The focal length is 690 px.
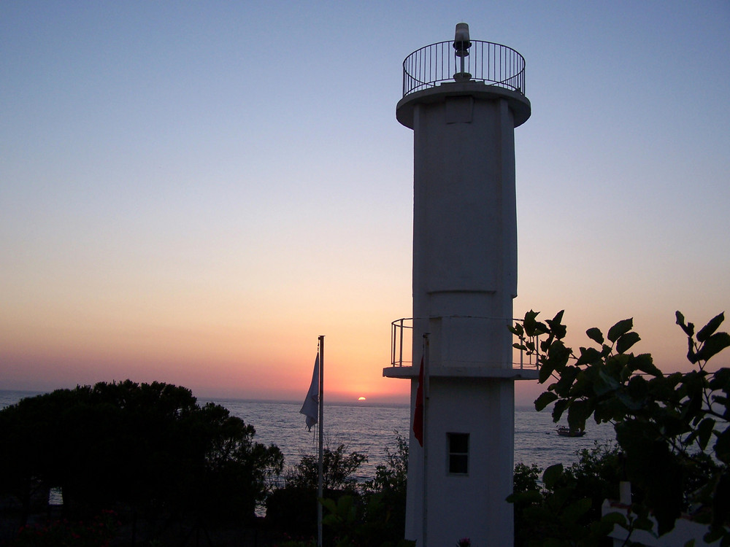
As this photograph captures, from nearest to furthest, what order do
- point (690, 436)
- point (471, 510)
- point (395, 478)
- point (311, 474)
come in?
1. point (690, 436)
2. point (471, 510)
3. point (395, 478)
4. point (311, 474)

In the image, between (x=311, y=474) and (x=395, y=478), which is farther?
(x=311, y=474)

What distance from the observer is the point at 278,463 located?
2384cm

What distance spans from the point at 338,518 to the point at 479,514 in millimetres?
9515

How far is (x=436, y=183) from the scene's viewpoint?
591 inches

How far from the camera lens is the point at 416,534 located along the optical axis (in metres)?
14.1

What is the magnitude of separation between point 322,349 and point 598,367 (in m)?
12.3

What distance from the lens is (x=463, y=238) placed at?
14.6m

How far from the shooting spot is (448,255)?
1472 centimetres

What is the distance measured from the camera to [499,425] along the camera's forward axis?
13.9 meters

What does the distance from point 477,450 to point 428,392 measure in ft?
6.62

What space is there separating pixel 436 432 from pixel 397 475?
1004 cm

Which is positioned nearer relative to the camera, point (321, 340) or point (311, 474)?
point (321, 340)

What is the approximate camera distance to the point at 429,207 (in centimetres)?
1501

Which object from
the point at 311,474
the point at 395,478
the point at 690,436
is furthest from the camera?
the point at 311,474

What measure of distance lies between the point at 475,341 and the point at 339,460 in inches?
722

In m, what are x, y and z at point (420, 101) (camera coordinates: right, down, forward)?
(1.23, -3.84, 15.44)

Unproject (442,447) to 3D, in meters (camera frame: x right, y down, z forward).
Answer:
(1.58, 3.57, 14.21)

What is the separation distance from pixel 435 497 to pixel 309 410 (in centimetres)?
332

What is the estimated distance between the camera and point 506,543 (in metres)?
13.7

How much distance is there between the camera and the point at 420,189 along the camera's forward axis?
49.9 feet

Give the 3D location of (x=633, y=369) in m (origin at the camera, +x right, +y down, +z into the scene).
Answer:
(1.30, 0.47, 3.36)
